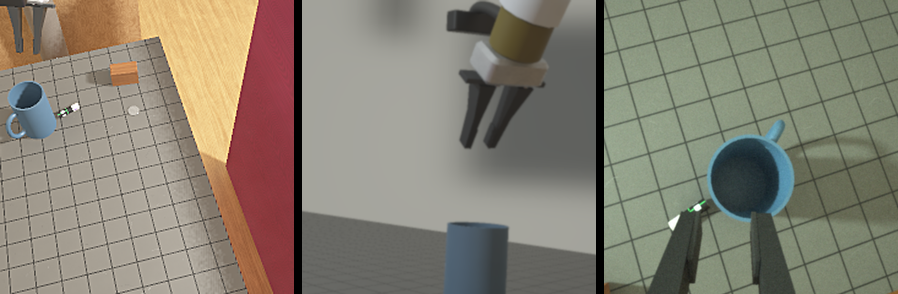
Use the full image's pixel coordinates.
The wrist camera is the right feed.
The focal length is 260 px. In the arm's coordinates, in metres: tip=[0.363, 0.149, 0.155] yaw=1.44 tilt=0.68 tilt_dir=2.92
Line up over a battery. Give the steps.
Battery: at (696, 206)
Where the gripper would land if lowered straight down: (718, 207)
Offset right in the picture ≈ -0.025 m
Offset up in the picture ≈ 0.001 m
Picture right, in the arm's axes = (cos(yaw), sin(yaw)) = (cos(1.44), sin(1.44)) = (0.130, 0.991)
Picture up, in the arm's axes = (-sin(yaw), cos(yaw)) = (-0.991, 0.130)
Move = offset right × picture right + offset up × picture up = -0.025 × (0.130, 0.991) + 0.001 × (-0.991, 0.130) = (-0.004, -0.025) m
Target = tip + move = (0.363, 0.149) + (-0.004, -0.025) = (0.359, 0.124) m
Length of the move = √((-0.004)² + (-0.025)²) = 0.025 m
Lined up before moving (within 0.02 m)? 0.025 ≥ 0.02, so no
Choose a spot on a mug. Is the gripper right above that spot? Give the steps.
Mug: at (751, 175)
Where the gripper would land if lowered straight down: (718, 207)
Offset right in the picture ≈ 0.041 m
Offset up in the picture ≈ 0.041 m
Picture right, in the arm's axes = (cos(yaw), sin(yaw)) = (cos(1.44), sin(1.44)) = (0.130, 0.991)
Picture up, in the arm's axes = (-sin(yaw), cos(yaw)) = (-0.991, 0.130)
Move = offset right × picture right + offset up × picture up = 0.041 × (0.130, 0.991) + 0.041 × (-0.991, 0.130) = (-0.035, 0.046) m
Target = tip + move = (0.363, 0.149) + (-0.035, 0.046) = (0.328, 0.195) m
Length of the move = √((-0.035)² + 0.046²) = 0.058 m
Lined up (within 0.02 m)? 0.058 ≥ 0.02, so no
